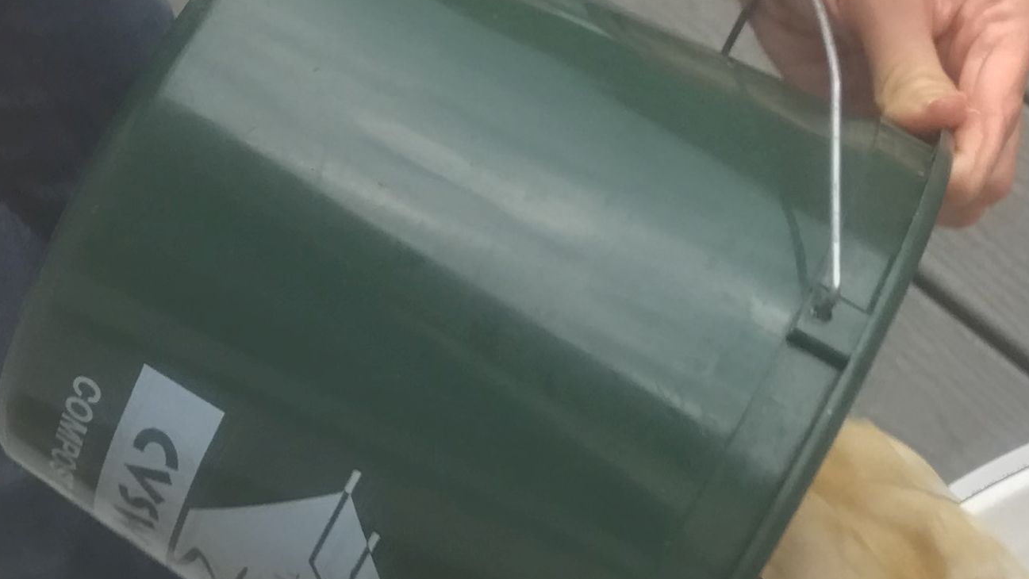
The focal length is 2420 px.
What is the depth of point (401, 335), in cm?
58.7
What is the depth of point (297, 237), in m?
0.59
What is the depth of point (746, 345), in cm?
58.4
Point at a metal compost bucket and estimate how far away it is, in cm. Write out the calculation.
Location: (460, 332)
Edge pixels: (112, 132), (781, 526)
Apparent size = √((781 - 112)² + (526 - 132)²) = 776 px
Actual size ≈ 19.2 cm
Distance = focal length × actual size / apparent size = 2420 × 19.2 / 776 = 59.9 cm
